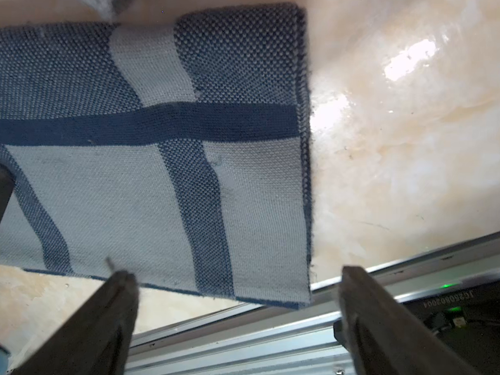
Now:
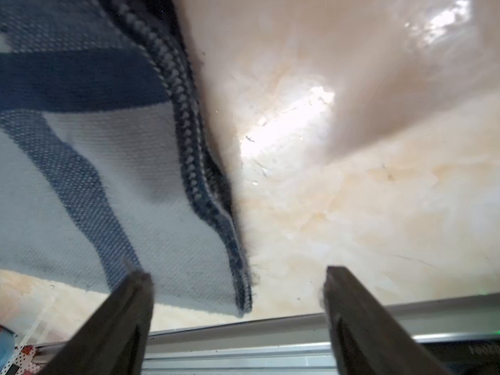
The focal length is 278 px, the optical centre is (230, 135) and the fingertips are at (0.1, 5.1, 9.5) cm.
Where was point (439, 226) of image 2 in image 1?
[387, 194]
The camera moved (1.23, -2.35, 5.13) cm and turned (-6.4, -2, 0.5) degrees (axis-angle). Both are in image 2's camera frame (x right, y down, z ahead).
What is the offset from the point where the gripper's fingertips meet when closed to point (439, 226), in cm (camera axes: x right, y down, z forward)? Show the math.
Match in image 1: (387, 194)
Lens distortion: small
Without the rotation = (387, 194) rotated by (6.4, 2, -0.5) degrees = (398, 162)
Parallax in y = 162 − 226 = -64 px
Pixels from centre = 162 − 135 = 27 px
Depth = (focal length × move down − pixels from centre × move ahead) ÷ parallax = (278 × (-2.35) − 27 × 5.13) ÷ (-64) = (-653.3 − 138.51) ÷ (-64) = -791.81 ÷ (-64) = 12.4 cm
Right of the camera ≈ 9.3 cm
Down from the camera ≈ 3.8 cm
From the fingertips = (right, down, depth) − fingertips = (9.3, 3.8, 12.4) − (0.1, 5.1, 9.5) = (9.2, -1.3, 2.9) cm
Is that point where the fingertips would close? no
